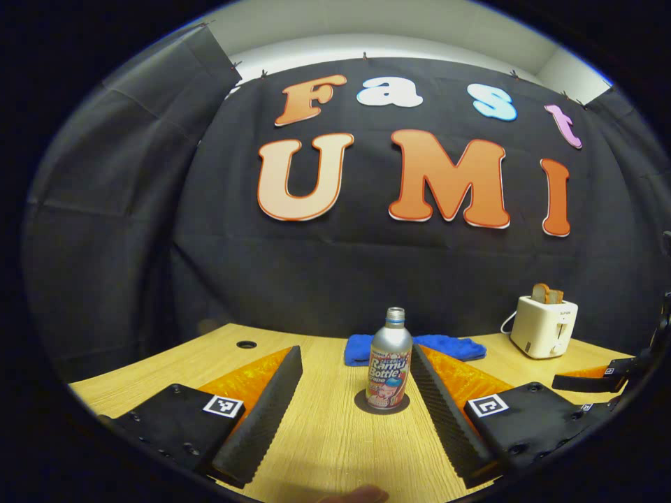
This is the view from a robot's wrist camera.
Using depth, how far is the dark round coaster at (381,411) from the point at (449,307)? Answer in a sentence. A straight line from the dark round coaster at (381,411) to the point at (449,307) would be 37.6 cm long.
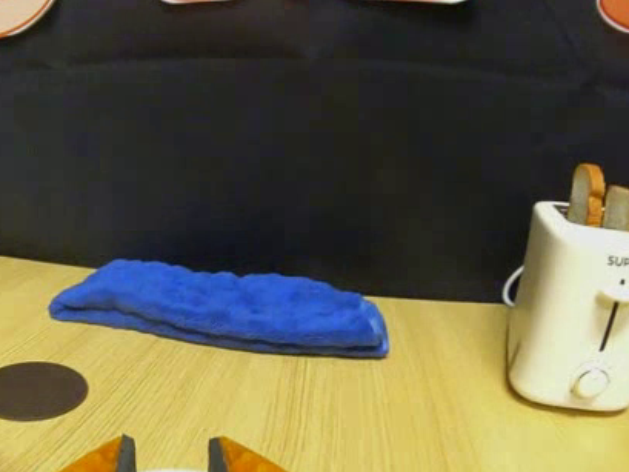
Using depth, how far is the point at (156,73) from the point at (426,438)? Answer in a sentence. A straight line from the point at (156,73) to the point at (426,438) would be 54.0 cm long.
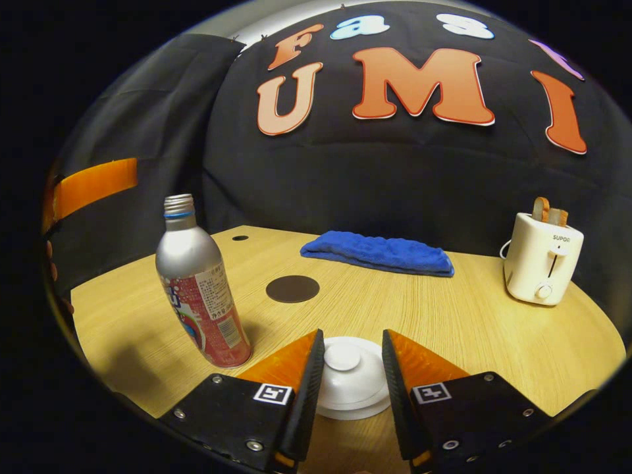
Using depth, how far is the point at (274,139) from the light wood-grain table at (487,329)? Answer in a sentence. A straight line from the point at (274,139) to the light wood-grain table at (487,329) would be 82.3 cm long.
